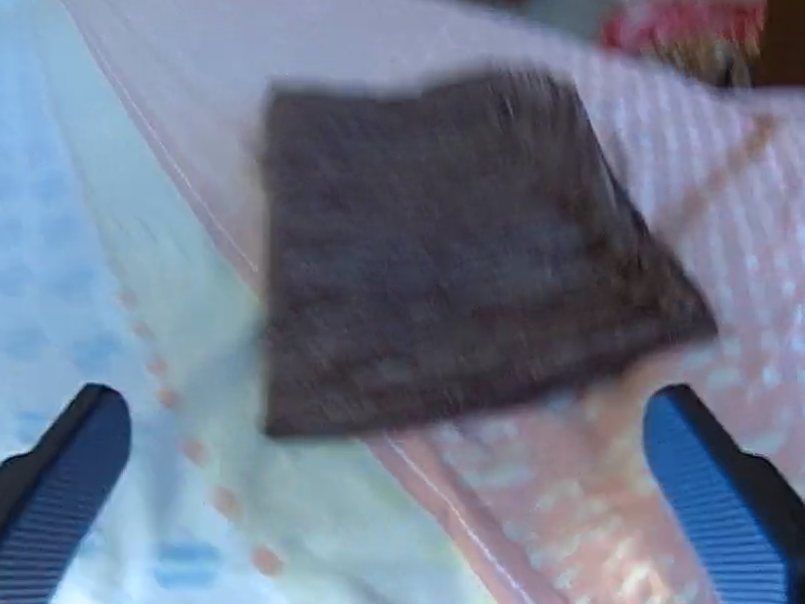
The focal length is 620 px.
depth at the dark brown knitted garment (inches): 12.1
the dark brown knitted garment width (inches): 7.6
